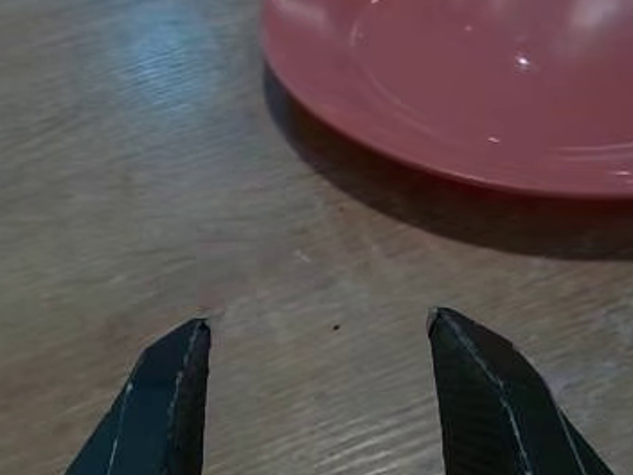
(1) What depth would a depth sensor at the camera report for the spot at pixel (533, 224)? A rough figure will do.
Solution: 21 centimeters
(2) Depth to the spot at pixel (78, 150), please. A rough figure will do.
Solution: 26 centimeters
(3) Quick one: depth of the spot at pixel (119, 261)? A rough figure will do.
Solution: 22 centimeters
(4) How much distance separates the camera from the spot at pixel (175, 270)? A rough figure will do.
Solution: 21 centimeters
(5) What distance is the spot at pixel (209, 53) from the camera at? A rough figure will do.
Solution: 30 centimeters
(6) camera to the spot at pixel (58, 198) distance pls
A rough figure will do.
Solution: 24 centimeters
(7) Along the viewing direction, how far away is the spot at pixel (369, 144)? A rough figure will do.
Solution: 21 centimeters
